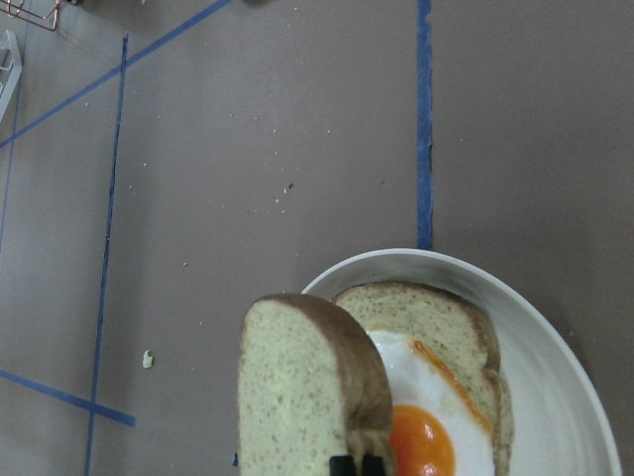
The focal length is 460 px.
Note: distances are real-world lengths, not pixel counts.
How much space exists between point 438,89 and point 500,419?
0.18m

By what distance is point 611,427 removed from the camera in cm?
19.6

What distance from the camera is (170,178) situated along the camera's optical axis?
453 mm

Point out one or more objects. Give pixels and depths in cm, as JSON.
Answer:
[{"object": "egg", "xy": [436, 392], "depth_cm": 21.5}, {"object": "top slice", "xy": [296, 388], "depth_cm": 16.7}]

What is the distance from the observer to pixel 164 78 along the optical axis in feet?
1.59

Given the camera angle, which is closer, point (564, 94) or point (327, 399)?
point (327, 399)

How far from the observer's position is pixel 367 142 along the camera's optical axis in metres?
0.30

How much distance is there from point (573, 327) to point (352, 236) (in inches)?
5.40

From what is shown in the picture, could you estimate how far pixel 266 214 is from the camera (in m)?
0.36

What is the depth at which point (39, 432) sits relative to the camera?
1.907 ft

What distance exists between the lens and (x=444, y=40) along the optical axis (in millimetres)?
273

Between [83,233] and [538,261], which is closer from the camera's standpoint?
[538,261]

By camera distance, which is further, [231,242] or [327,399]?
[231,242]

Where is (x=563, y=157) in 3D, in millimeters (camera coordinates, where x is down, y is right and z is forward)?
(-39, 119, 222)

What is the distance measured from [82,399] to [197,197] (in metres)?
0.28

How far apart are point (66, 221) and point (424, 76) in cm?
52.4

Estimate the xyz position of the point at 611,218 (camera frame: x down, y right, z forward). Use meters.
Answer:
(-0.008, 0.132, 0.206)

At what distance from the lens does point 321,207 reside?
320 mm
